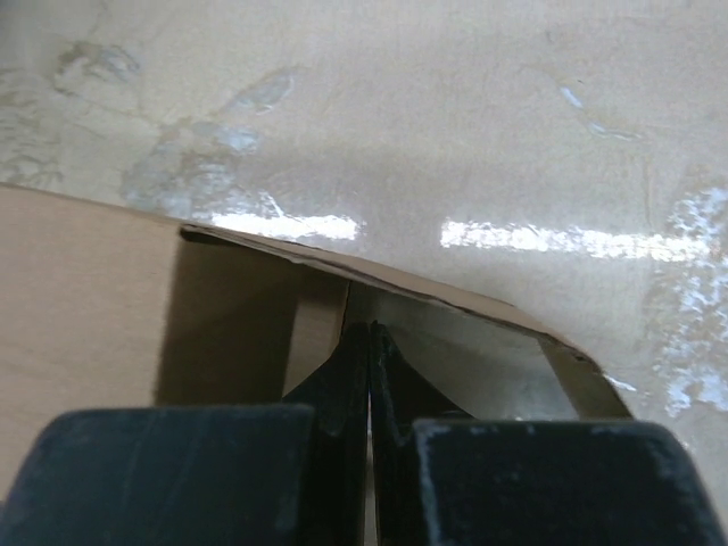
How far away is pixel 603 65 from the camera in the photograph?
152 mm

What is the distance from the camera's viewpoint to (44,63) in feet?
0.678

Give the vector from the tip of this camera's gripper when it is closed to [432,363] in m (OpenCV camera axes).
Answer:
(0.023, 0.013, 0.015)

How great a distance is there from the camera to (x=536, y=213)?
0.513 feet

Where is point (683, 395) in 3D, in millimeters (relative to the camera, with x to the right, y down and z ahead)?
(102, 38, 145)

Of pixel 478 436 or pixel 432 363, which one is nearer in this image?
pixel 478 436

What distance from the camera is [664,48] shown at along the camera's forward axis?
14.7 centimetres

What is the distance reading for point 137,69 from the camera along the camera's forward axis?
0.195 meters

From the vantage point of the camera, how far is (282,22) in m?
0.179

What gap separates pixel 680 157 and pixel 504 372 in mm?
93

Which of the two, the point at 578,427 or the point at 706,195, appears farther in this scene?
the point at 706,195

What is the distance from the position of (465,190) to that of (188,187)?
11.5 cm

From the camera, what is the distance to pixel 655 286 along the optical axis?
0.148 metres

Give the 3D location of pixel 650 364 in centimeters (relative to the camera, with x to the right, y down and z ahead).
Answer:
(9.2, 2.8, 14.8)

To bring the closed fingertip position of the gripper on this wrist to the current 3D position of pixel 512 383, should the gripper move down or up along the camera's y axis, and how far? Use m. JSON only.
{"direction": "down", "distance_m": 0.019}

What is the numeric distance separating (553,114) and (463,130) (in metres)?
0.031

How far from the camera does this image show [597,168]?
0.152m

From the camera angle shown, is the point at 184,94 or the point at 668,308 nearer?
the point at 668,308

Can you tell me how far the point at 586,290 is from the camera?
6.00 inches

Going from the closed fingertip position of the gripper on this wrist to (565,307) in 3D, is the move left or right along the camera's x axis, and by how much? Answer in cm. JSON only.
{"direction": "right", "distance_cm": 6.8}

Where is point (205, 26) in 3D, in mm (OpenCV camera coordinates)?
(-71, -107, 187)

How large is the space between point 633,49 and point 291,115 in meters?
0.124

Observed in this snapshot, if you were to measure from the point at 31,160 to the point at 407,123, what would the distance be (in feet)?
0.586

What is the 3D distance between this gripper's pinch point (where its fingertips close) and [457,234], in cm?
4.9

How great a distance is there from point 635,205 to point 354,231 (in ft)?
0.322

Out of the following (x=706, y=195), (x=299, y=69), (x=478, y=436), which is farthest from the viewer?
(x=299, y=69)

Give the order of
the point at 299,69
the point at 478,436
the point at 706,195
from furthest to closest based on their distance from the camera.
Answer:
1. the point at 299,69
2. the point at 706,195
3. the point at 478,436
